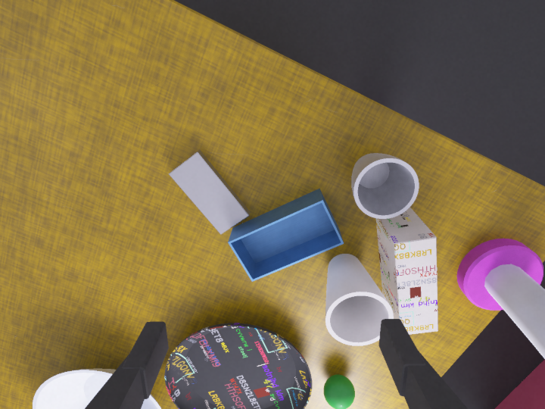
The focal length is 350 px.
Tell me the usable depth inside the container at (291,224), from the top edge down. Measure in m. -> approximately 0.035 m
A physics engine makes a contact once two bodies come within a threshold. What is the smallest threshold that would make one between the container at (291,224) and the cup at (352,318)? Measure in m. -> approximately 0.026 m
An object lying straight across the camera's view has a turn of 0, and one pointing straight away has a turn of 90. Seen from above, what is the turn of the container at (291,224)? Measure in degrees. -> approximately 27°
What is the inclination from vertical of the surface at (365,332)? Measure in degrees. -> approximately 6°
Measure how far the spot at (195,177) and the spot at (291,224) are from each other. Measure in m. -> approximately 0.122 m
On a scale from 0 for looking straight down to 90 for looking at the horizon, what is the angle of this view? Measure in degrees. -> approximately 22°
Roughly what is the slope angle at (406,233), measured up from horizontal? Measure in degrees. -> approximately 90°
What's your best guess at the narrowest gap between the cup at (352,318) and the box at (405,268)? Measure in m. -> approximately 0.012 m
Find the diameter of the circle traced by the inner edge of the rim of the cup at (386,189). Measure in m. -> approximately 0.053 m
